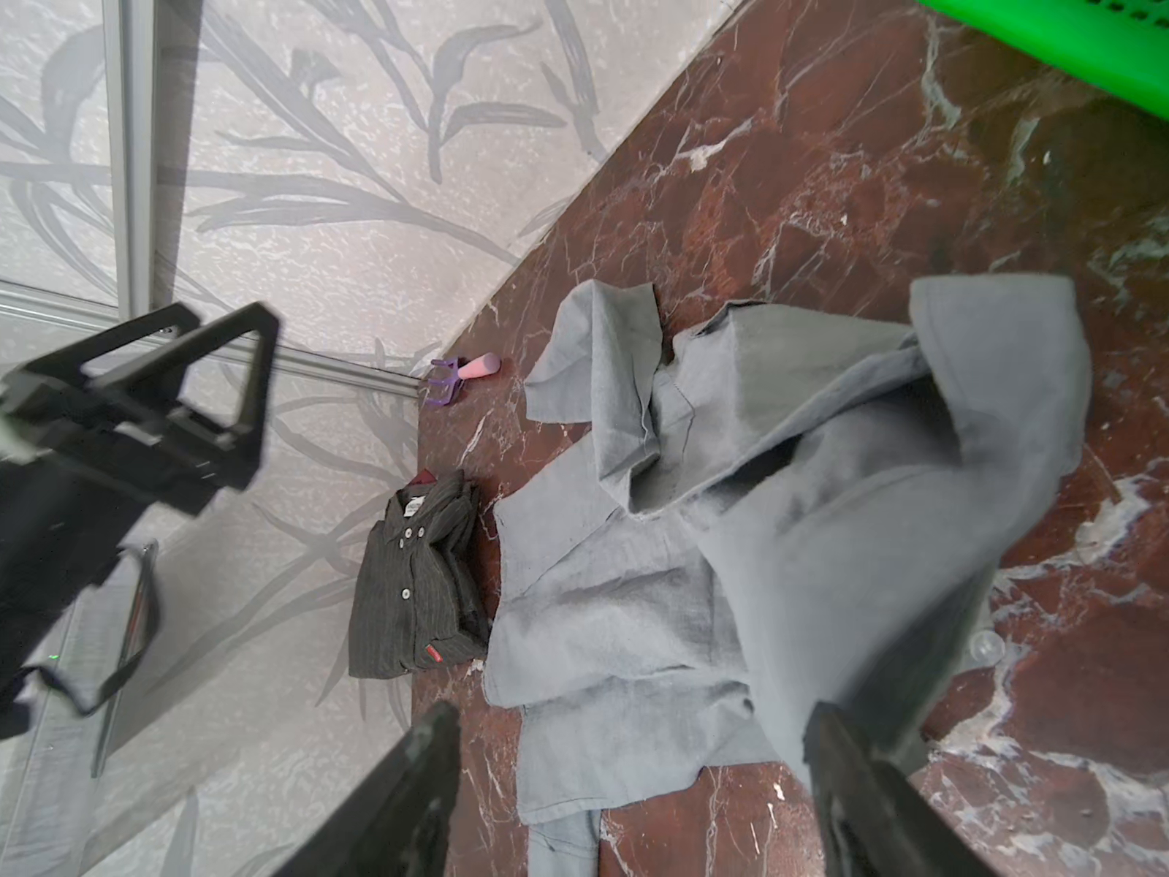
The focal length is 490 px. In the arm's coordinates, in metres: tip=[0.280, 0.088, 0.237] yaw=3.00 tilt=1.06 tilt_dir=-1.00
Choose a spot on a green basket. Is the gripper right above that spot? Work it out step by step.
Green basket: at (1167, 62)
Going straight down, the gripper lands at: (977, 633)
Gap right in the picture ≈ 0.100 m
Gap up in the picture ≈ 0.165 m
Picture right, in the arm's axes = (cos(yaw), sin(yaw)) = (cos(3.00), sin(3.00)) = (-0.990, 0.141)
Picture up, in the arm's axes = (-sin(yaw), cos(yaw)) = (-0.141, -0.990)
Move = gap right · picture right + gap up · picture up = 0.100 · (-0.990, 0.141) + 0.165 · (-0.141, -0.990) = (-0.122, -0.149) m
Target = tip + move = (0.280, 0.088) + (-0.122, -0.149) = (0.158, -0.061) m
Distance to move = √((-0.122)² + (-0.149)²) = 0.193 m
Lined up (within 0.02 m)? 0.193 ≥ 0.02, so no
